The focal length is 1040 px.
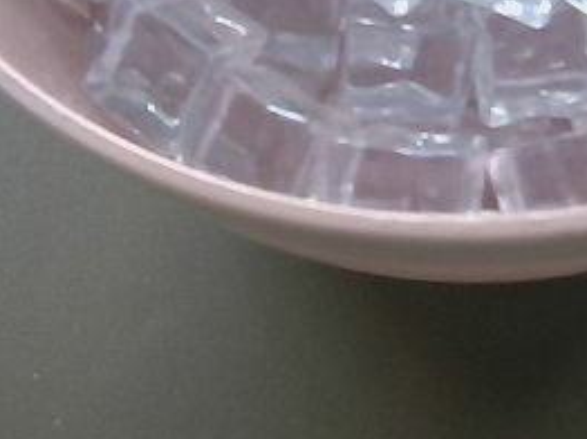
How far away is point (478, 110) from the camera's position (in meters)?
0.172

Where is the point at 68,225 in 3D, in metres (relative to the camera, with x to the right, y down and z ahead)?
(-0.052, 0.001, 0.248)

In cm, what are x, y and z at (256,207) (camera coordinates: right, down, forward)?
(-0.4, -0.2, 12.6)

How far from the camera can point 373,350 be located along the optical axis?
224mm

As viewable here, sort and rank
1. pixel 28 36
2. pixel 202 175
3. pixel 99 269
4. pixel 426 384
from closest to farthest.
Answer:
pixel 202 175, pixel 28 36, pixel 426 384, pixel 99 269

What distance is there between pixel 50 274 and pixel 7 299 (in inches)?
0.42

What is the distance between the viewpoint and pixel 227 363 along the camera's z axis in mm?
229

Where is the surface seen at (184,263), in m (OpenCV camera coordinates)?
(-0.024, 0.010, 0.239)

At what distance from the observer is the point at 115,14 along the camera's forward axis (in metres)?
0.185

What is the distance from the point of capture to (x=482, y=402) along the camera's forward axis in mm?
216

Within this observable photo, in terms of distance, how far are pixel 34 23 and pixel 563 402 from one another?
0.126 meters

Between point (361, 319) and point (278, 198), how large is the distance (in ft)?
0.345

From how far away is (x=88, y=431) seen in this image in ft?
0.754

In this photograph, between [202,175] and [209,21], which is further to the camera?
[209,21]

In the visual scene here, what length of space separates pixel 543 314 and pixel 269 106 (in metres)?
0.082

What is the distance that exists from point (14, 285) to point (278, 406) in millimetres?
69

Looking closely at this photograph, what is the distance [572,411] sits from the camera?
0.212 m

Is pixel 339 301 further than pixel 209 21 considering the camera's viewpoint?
Yes

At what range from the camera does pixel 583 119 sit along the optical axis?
16.7 centimetres

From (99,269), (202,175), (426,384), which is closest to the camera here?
(202,175)

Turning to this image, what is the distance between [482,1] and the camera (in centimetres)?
17.9

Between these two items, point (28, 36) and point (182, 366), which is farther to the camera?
point (182, 366)

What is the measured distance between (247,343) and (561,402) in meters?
0.068
